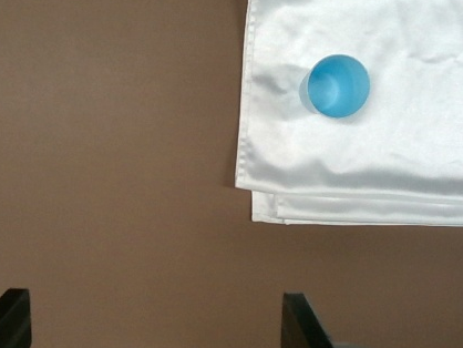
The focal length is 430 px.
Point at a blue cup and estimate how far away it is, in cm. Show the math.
Location: (339, 81)
Edges: (338, 54), (338, 116)
Size in the image = 116 - 54 = 62 px
Real size: about 7.8 cm
Distance = focal length * real size / size in the image = 430 * 7.8 / 62 = 54.1 cm
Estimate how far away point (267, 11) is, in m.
0.579
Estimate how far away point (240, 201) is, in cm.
60.5
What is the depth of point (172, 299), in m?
0.616
